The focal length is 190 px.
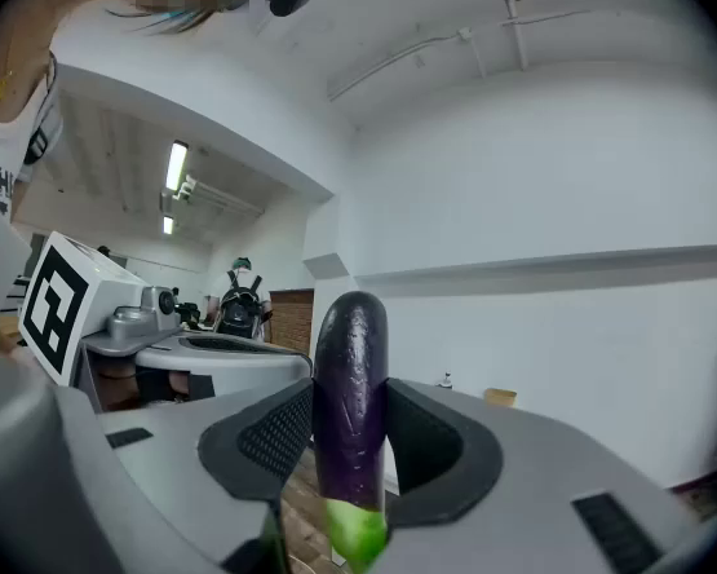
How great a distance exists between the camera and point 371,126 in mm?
1824

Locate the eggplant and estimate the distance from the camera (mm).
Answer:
(350, 388), 96 mm

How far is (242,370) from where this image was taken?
9.1 centimetres

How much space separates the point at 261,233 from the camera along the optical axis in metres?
3.13

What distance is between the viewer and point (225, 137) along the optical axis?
0.97 m

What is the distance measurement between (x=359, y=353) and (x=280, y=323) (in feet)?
8.77

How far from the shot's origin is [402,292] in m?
1.47

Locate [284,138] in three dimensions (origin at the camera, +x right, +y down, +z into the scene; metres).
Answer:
(-0.565, -1.152, 1.241)

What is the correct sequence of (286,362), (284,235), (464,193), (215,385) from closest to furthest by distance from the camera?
(215,385), (286,362), (464,193), (284,235)

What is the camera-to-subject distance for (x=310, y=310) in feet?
7.13

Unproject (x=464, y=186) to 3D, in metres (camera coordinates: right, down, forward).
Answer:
(0.715, -0.668, 1.139)

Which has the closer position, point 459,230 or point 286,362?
point 286,362

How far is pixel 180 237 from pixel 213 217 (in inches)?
56.43

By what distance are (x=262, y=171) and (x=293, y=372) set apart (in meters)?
1.74

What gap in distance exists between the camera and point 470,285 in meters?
1.18

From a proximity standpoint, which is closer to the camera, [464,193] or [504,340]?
[504,340]

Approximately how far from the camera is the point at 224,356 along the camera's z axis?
9.1 centimetres

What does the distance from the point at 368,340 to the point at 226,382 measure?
82mm
